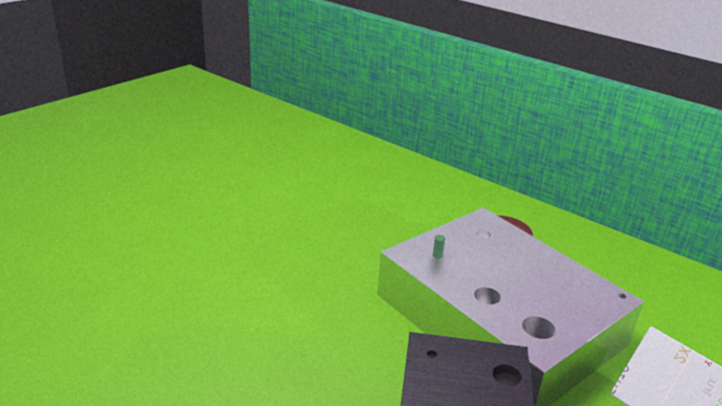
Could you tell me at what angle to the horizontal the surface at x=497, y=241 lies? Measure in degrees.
0°

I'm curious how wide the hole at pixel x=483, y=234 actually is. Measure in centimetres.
1.4 centimetres

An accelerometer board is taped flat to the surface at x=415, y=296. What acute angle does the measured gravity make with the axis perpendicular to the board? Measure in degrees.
90°

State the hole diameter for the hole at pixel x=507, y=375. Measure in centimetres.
1.9 centimetres

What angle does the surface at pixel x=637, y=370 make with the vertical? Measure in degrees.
39°

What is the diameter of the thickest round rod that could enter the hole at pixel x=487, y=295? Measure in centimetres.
2.2 centimetres

